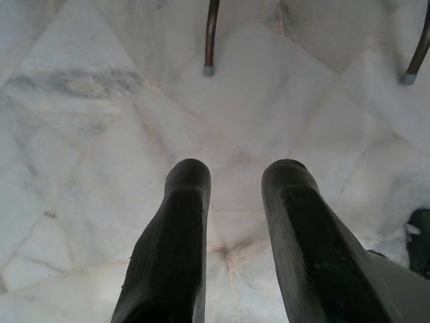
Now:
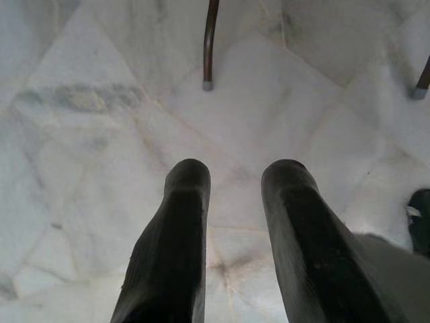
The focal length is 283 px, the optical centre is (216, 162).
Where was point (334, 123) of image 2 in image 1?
[331, 107]
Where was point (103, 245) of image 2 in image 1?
[101, 233]
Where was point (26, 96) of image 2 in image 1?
[17, 81]
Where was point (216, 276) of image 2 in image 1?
[218, 259]
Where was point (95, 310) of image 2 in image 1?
[92, 300]
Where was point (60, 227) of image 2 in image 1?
[54, 216]
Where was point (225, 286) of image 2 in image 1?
[227, 270]
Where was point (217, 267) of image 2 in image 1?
[219, 250]
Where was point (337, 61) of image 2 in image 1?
[333, 49]
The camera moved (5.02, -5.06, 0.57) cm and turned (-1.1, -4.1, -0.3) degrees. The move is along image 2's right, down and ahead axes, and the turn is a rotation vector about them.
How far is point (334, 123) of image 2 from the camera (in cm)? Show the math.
In image 1: (331, 107)
Lens distortion: small
Without the rotation = (331, 107) rotated by (1.1, 4.1, 0.3) degrees = (356, 100)
Disparity in y = 100 - 123 = -23 px
Pixels from centre = 100 - 162 = -62 px
Depth = (focal length · move down - pixels from centre · move ahead) / disparity = (283 · (-5.06) - (-62) · 0.57) / (-23) = (-1431.98 - (-35.34)) / (-23) = -1396.64 / (-23) = 60.7 cm
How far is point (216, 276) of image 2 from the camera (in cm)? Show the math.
In image 1: (218, 259)
Lens distortion: small
Without the rotation = (218, 259) rotated by (1.1, 4.1, 0.3) degrees = (238, 253)
Disparity in y = 253 - 276 = -23 px
Pixels from centre = 253 - 162 = 91 px
Depth = (focal length · move down - pixels from centre · move ahead) / disparity = (283 · (-5.06) - 91 · 0.57) / (-23) = (-1431.98 - 51.87) / (-23) = -1483.85 / (-23) = 64.5 cm
